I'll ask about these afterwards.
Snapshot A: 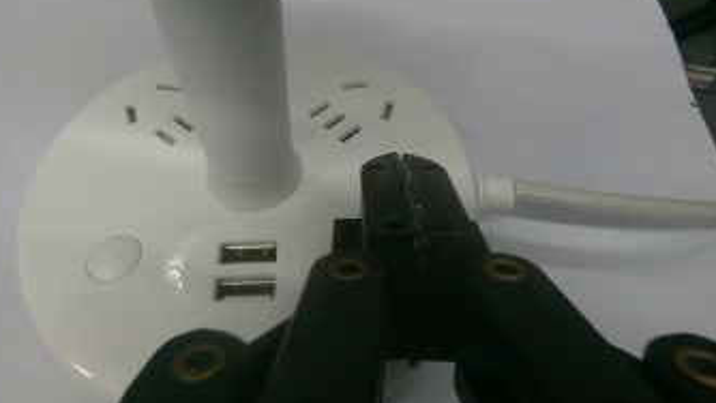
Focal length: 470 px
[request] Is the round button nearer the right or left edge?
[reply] left
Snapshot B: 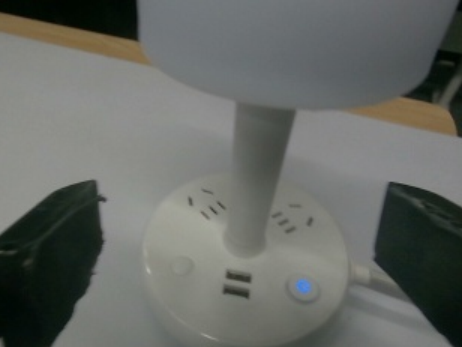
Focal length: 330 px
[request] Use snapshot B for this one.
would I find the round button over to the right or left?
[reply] right
